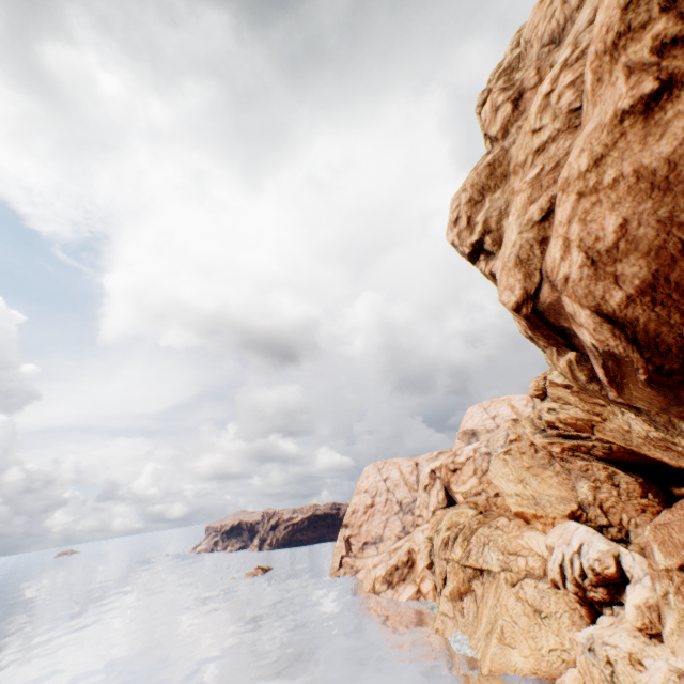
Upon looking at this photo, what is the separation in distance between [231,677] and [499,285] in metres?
63.9

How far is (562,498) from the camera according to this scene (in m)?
45.8

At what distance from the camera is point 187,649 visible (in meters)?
57.7

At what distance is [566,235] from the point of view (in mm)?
5285

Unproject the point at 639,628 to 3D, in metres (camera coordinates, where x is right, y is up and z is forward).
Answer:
(25.42, -24.50, 29.20)

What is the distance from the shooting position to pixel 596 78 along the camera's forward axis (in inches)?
194

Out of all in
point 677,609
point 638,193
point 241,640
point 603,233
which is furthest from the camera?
point 241,640

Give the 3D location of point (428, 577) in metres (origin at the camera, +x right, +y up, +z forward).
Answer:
(15.31, -41.93, 60.84)

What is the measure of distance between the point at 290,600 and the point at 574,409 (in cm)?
7225

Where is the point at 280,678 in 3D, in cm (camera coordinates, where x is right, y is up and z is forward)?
(-800, -4377, 4453)

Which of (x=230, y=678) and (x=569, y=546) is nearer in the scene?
(x=569, y=546)

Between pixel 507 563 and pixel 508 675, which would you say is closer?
pixel 508 675

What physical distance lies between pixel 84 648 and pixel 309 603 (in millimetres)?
42486

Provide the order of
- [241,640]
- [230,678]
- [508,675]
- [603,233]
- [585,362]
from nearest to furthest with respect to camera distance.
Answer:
[603,233]
[585,362]
[508,675]
[230,678]
[241,640]

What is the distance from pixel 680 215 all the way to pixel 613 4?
10.4 feet

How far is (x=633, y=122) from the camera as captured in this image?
441 centimetres

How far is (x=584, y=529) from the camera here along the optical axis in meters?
40.4

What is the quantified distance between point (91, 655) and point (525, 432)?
83927 mm

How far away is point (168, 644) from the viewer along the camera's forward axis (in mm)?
60594

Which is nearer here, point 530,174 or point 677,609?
point 530,174

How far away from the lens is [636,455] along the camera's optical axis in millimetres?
37344

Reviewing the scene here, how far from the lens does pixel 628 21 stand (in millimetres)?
4410

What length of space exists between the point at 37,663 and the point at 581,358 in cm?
9751
